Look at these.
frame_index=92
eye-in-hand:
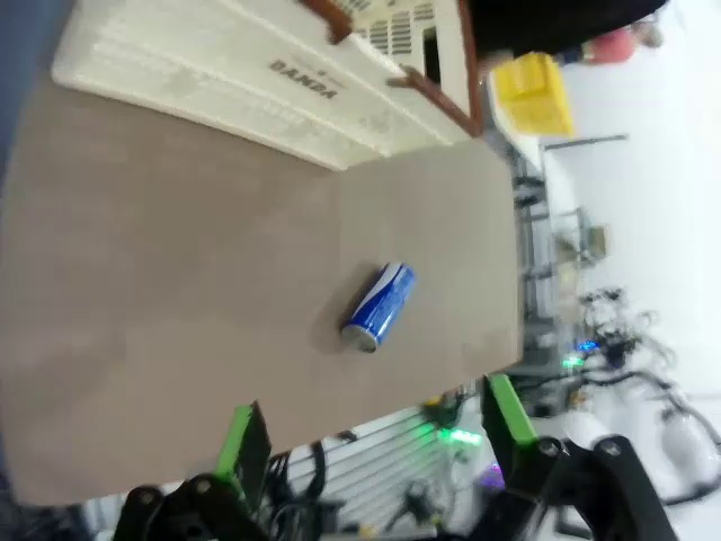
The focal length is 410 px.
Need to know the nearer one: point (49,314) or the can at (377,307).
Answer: point (49,314)
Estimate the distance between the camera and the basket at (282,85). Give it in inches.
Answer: 12.4 in
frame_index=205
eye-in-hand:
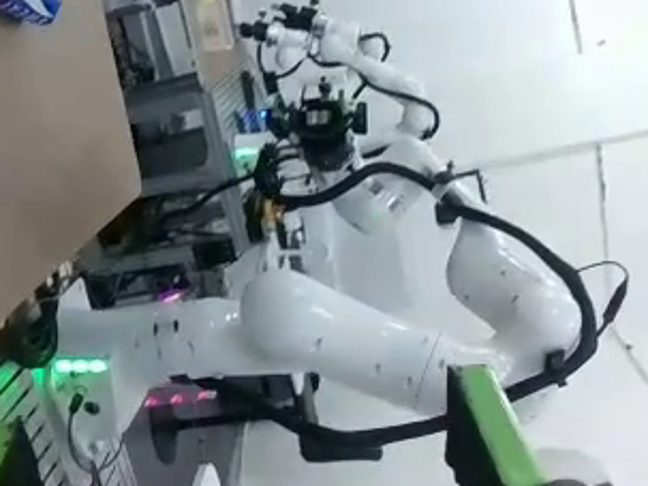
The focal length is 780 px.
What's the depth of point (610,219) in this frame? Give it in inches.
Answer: 179.4 in
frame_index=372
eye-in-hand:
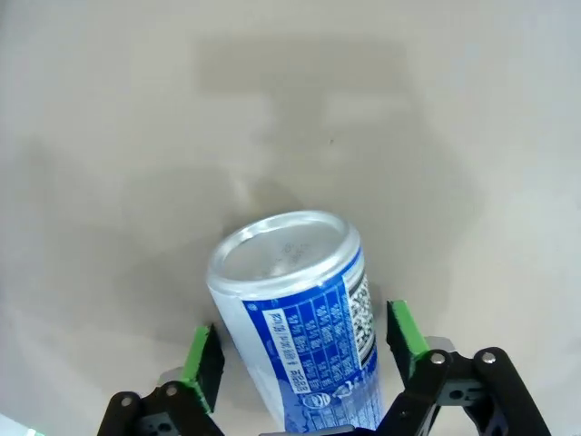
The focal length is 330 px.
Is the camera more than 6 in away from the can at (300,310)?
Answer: no
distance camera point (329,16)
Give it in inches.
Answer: 4.1 in
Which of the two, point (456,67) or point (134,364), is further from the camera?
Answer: point (134,364)
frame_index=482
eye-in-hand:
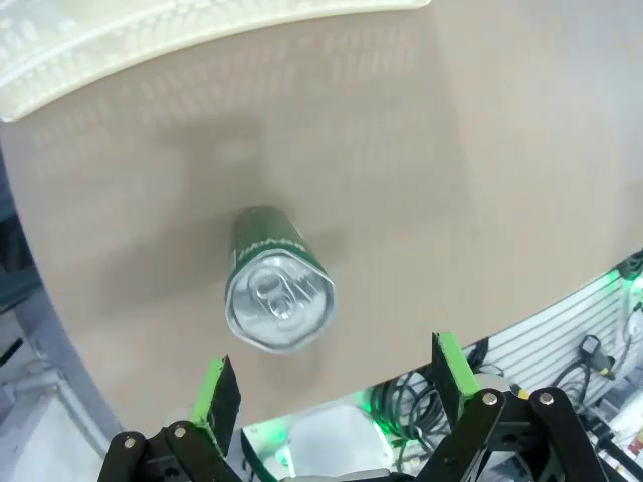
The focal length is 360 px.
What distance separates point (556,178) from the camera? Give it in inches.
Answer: 13.8 in
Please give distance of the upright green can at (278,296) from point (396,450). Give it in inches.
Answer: 18.7 in
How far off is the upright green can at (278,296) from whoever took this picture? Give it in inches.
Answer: 6.7 in
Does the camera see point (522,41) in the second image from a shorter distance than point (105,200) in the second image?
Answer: no
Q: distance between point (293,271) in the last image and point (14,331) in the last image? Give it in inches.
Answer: 62.7 in
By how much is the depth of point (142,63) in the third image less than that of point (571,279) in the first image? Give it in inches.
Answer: 94.8 in
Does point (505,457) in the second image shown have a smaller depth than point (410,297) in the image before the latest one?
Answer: yes
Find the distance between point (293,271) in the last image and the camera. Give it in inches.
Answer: 6.7 in
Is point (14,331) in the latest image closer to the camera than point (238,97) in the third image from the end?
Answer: yes
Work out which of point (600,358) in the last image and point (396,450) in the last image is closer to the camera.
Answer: point (396,450) in the last image
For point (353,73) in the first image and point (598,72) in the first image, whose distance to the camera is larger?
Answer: point (598,72) in the first image
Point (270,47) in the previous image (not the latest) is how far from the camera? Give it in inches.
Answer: 4.2 in
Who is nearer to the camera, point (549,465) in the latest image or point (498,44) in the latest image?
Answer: point (549,465) in the latest image
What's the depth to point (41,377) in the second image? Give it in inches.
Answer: 38.9 in
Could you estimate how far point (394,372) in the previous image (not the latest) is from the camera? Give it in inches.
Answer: 6.8 in
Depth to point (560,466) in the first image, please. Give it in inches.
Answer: 3.6 in
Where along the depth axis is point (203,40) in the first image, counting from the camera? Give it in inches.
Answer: 9.4 in
